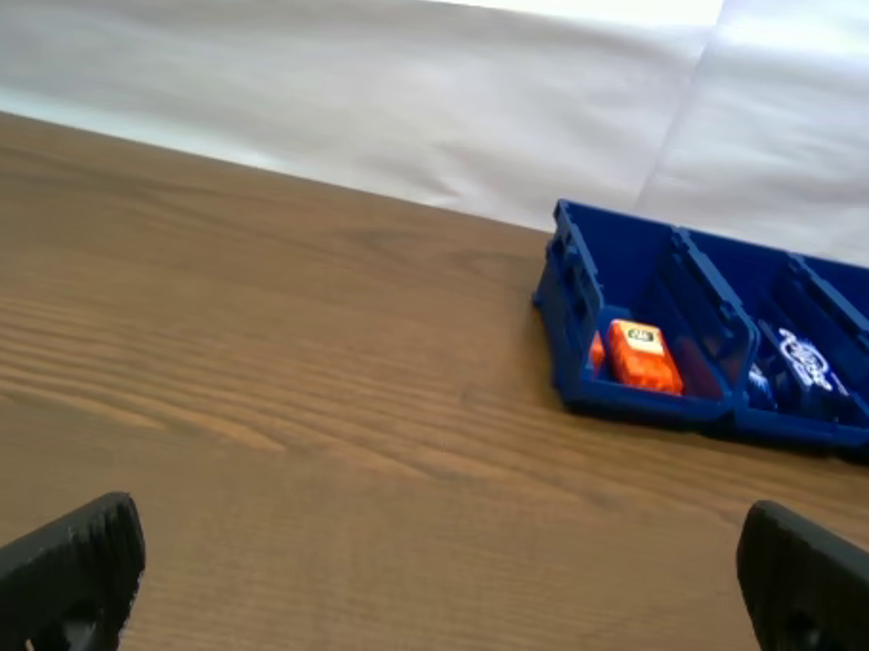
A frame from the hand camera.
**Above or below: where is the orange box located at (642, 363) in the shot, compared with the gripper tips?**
Above.

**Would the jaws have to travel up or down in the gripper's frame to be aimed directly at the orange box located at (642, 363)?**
Down.

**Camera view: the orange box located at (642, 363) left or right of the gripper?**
Right.

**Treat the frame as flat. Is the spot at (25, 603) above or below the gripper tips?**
Below.

